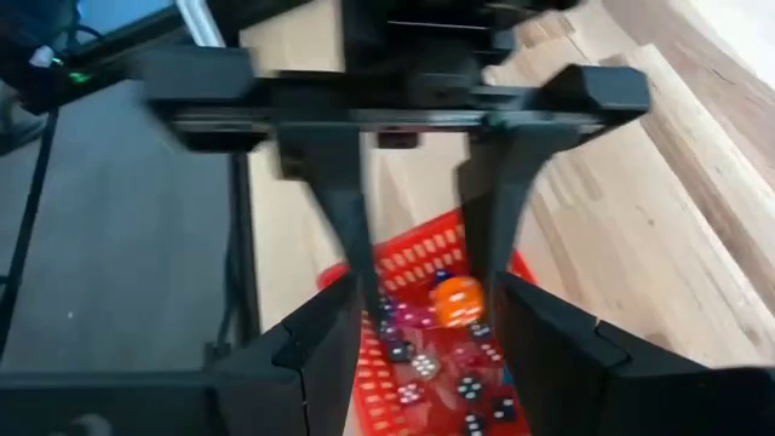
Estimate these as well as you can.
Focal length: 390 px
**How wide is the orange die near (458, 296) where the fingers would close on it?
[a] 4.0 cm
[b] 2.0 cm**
b

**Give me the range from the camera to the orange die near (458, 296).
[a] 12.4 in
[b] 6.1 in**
b

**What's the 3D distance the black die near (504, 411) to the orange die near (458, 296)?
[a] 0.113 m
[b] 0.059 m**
a

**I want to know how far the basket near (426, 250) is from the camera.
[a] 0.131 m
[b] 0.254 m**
b

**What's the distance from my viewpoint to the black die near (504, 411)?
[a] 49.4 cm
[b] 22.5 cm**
b

